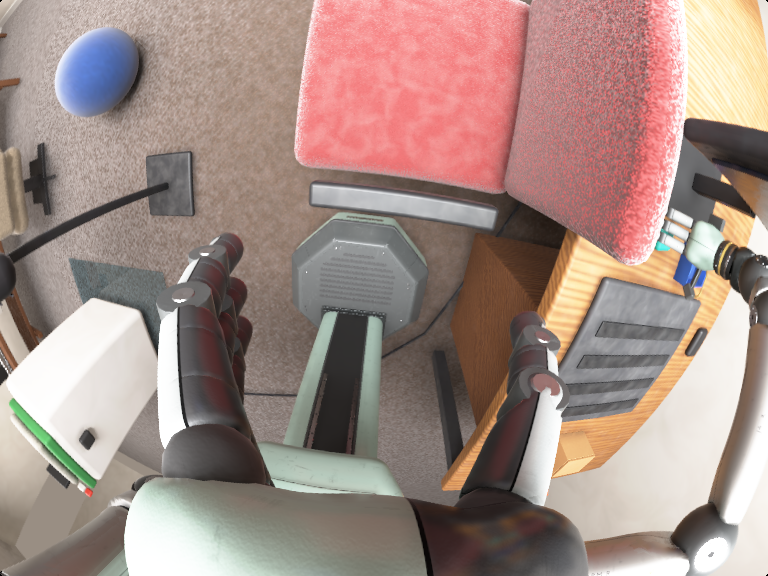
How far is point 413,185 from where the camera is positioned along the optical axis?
3.641ft

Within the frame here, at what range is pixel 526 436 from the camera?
0.065 m

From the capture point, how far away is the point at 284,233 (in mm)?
1216

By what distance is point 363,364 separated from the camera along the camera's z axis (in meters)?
0.850

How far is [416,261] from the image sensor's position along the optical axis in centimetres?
105.5

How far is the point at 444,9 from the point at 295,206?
3.087ft

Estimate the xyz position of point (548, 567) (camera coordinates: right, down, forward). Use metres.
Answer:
(0.024, 0.040, 0.022)

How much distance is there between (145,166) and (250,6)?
92.7 cm

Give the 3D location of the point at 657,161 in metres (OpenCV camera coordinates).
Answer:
(0.288, -0.133, 0.184)

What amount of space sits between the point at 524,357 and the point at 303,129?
2.105 feet

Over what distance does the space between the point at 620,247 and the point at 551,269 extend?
0.762m

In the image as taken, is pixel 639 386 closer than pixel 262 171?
Yes

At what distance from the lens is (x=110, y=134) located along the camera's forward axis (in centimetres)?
91.2

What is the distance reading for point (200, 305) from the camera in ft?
0.217

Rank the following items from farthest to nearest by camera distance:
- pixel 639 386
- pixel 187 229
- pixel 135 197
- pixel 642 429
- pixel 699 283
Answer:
pixel 642 429, pixel 187 229, pixel 135 197, pixel 639 386, pixel 699 283

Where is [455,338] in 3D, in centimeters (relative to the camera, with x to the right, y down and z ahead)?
(33.2, 23.4, 129.8)

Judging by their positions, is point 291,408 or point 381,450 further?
point 381,450

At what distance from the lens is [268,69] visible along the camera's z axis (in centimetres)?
86.8

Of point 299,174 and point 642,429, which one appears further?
point 642,429

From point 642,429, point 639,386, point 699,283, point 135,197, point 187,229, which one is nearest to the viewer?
point 699,283

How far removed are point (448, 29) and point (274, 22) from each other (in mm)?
849

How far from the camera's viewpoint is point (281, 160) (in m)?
1.061

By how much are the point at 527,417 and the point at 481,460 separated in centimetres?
1.9
